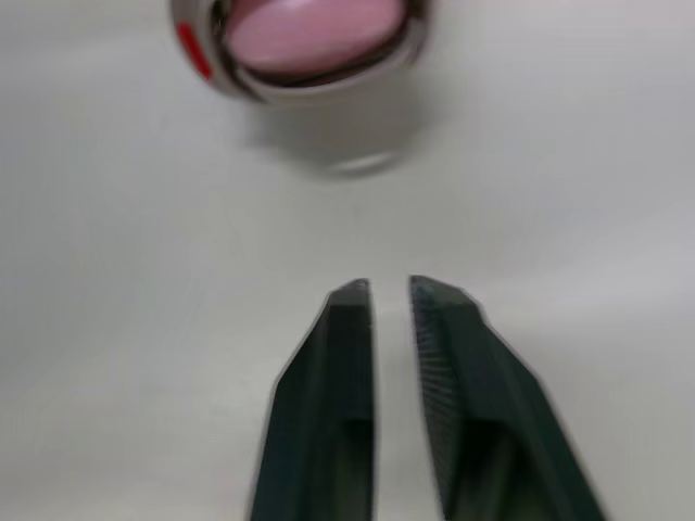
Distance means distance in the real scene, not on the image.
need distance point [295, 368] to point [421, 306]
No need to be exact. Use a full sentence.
The estimated distance from point [421, 306] to point [295, 368] is 3 centimeters.
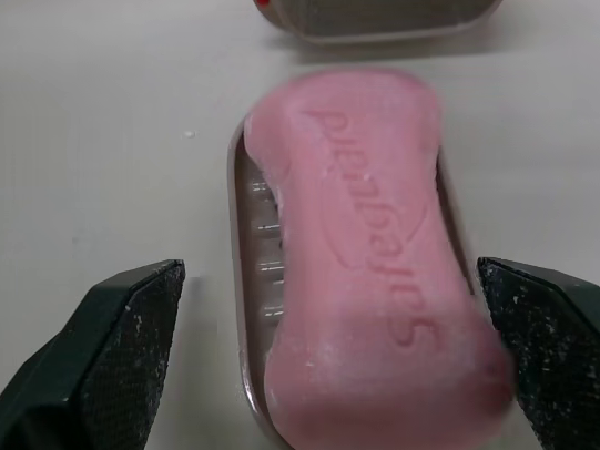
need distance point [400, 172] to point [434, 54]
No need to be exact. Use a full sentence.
The estimated distance from point [434, 54] to point [400, 172] is 8 centimeters.
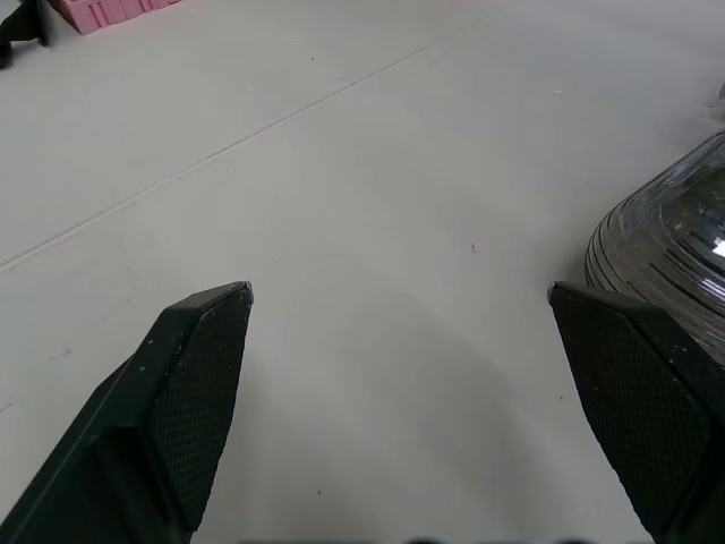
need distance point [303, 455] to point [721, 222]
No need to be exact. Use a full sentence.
The estimated distance from point [721, 222] to point [303, 455] is 14 centimeters.
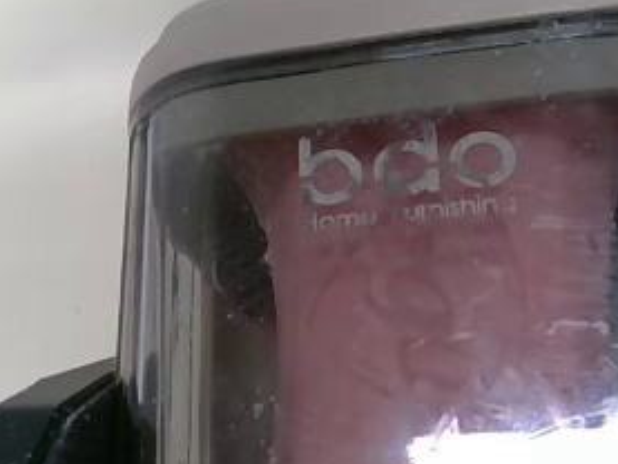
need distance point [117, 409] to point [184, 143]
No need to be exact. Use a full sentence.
The estimated distance from point [184, 143] to point [117, 409] is 3 centimeters.
